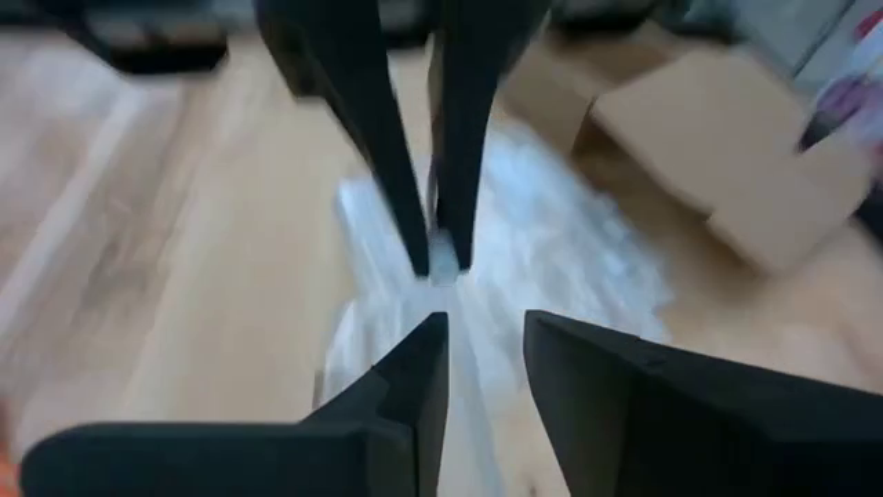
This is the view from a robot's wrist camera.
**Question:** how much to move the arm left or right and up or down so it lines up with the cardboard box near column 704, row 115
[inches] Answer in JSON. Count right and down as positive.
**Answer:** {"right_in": 6.4, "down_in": -1.4}

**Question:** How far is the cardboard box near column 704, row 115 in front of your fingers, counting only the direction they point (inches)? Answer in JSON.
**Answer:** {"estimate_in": 8.4}

